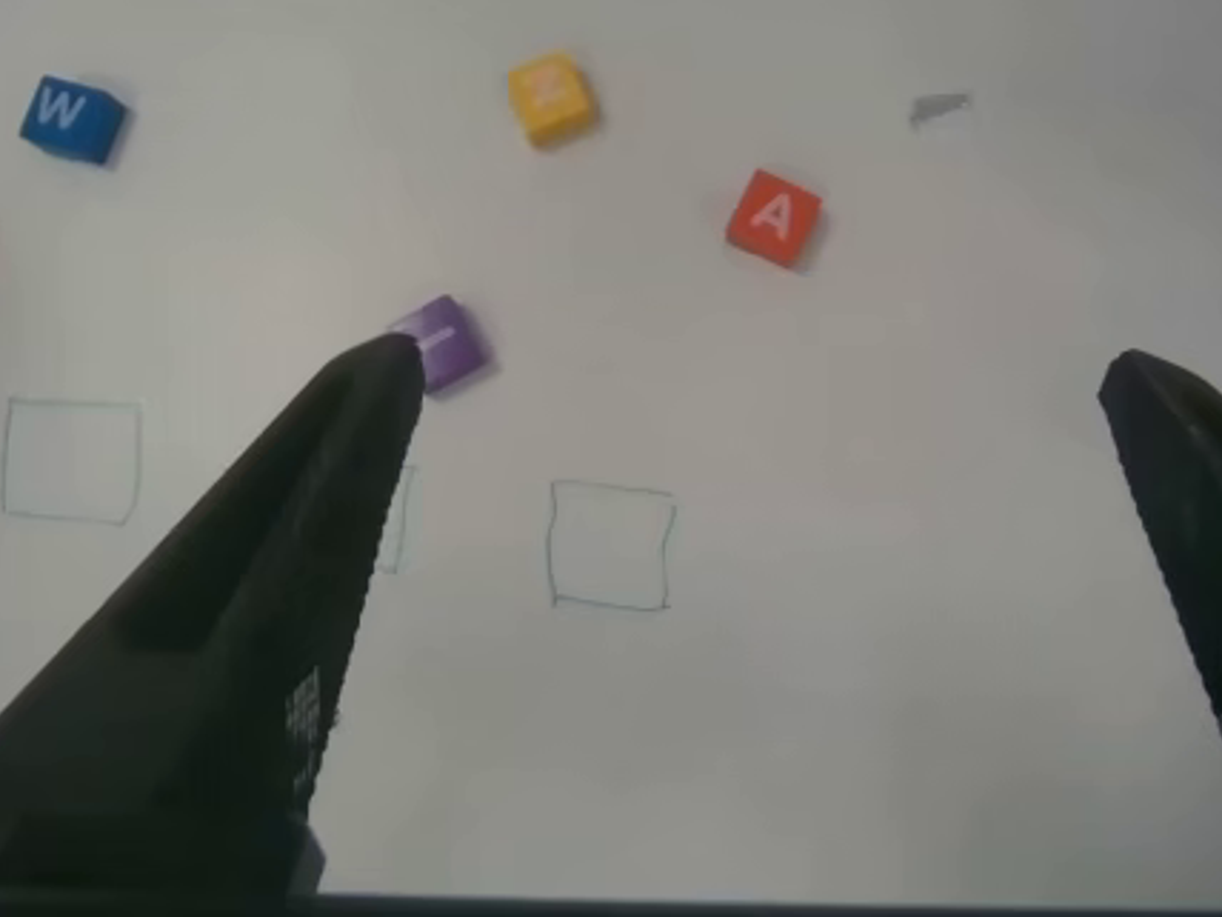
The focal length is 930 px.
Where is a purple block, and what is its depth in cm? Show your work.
Pixel: (441, 327)
Edges: (422, 310), (462, 379)
Size in pixels = sqrt((462 - 422)**2 + (379 - 310)**2) = 80 px
True size ~ 3.2 cm
Distance from the camera = focal length * true size / size in pixels = 930 * 3.2 / 80 = 37.2 cm
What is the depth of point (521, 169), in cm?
40.1
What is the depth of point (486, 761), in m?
0.36
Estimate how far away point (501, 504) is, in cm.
37.9
